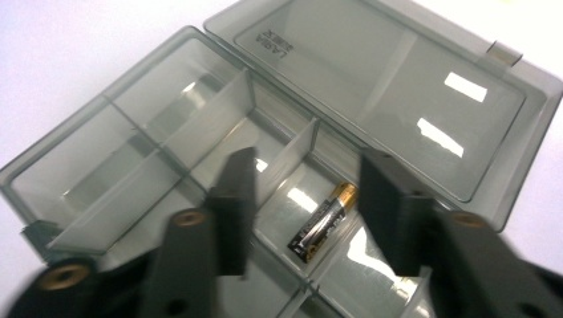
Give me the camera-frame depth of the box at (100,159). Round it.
Close to 18 centimeters.

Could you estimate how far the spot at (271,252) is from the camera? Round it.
That's 16 centimeters.

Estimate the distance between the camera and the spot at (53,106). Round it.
About 20 centimeters from the camera.

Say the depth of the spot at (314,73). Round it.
It's about 20 centimeters away.

